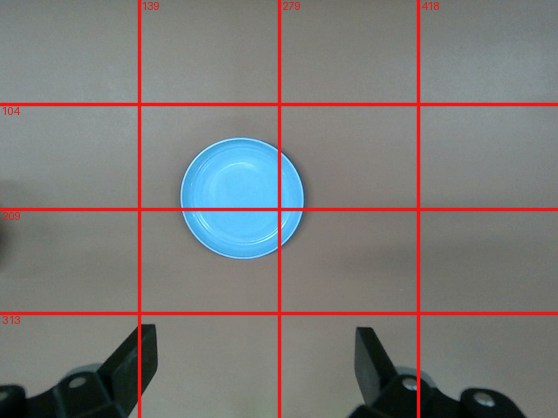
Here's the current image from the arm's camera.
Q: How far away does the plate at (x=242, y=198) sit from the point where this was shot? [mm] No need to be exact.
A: Looks like 566 mm.
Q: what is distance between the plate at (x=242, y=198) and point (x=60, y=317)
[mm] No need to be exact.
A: About 412 mm.
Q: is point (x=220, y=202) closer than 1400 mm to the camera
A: yes
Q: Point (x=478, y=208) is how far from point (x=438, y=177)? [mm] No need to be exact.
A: It comes to 89 mm.
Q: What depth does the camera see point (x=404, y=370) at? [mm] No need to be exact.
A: Somewhere near 628 mm.
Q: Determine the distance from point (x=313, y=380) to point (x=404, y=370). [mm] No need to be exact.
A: roughly 171 mm
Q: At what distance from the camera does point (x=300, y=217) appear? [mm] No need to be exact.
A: The camera is 558 mm from point (x=300, y=217).
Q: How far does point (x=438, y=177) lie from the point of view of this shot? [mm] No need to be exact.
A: The camera is 558 mm from point (x=438, y=177).
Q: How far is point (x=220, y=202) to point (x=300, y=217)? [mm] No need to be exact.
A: My estimate is 137 mm.
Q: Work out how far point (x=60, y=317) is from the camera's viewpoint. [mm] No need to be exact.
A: 620 mm from the camera.
